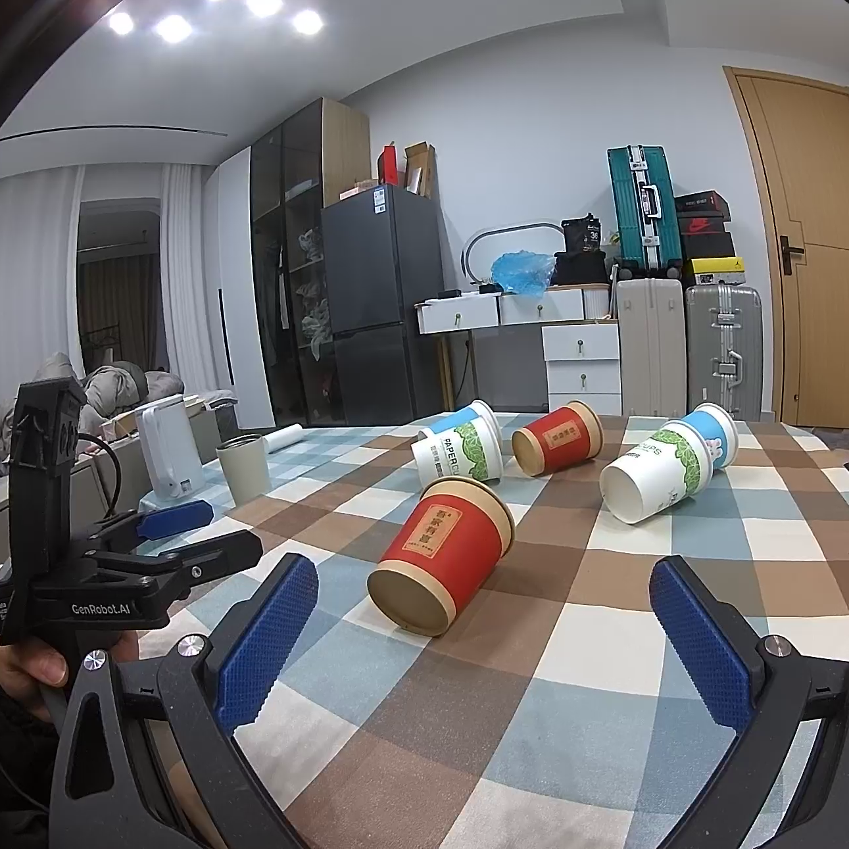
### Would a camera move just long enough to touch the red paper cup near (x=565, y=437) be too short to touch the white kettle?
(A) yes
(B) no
(A)

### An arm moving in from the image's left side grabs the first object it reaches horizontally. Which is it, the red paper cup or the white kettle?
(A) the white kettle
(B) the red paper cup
(A)

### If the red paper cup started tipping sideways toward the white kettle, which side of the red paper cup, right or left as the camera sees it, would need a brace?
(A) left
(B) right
(A)

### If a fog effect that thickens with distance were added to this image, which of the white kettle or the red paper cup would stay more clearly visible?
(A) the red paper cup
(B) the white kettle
(A)

